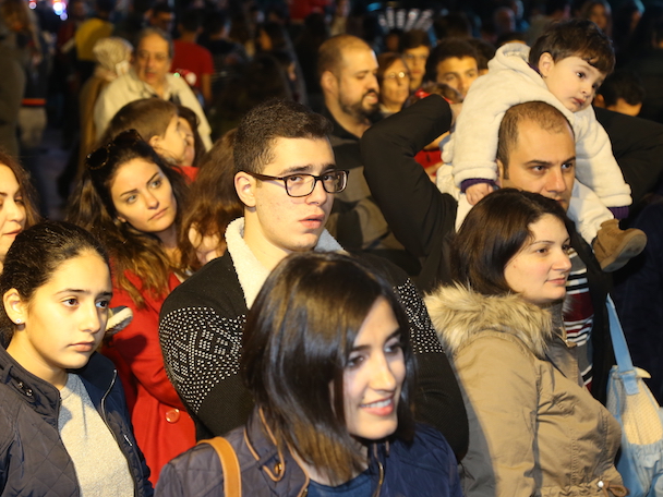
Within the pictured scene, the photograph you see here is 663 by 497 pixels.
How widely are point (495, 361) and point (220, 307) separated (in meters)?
0.74

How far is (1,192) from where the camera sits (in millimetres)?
2957

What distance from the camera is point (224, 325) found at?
2.14 m

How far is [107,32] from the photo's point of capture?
10.5 meters

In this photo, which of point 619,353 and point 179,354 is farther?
point 619,353

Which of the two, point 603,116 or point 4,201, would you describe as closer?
point 4,201

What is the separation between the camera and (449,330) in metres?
2.44

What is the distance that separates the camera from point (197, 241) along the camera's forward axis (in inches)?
123

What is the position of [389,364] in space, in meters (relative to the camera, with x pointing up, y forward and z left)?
(-0.21, 1.67, -0.11)

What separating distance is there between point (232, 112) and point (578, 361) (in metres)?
3.29

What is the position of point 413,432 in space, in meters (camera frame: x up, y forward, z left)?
(-0.36, 1.79, -0.16)

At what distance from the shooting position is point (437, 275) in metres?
3.17

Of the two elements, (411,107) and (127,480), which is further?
(411,107)

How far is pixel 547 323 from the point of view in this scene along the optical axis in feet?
8.16

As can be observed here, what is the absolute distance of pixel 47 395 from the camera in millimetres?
2204

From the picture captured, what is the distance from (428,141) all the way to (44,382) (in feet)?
5.42

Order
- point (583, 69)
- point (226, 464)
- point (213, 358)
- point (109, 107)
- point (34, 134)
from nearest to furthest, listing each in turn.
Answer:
point (226, 464)
point (213, 358)
point (583, 69)
point (109, 107)
point (34, 134)

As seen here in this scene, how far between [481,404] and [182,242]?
1.31 m

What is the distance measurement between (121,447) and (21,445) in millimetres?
274

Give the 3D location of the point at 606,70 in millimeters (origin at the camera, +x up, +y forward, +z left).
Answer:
(696, 3584, -1075)

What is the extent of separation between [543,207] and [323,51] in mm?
2717

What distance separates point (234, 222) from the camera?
96.8 inches

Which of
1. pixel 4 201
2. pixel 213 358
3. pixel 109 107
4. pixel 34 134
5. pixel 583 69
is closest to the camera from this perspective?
pixel 213 358
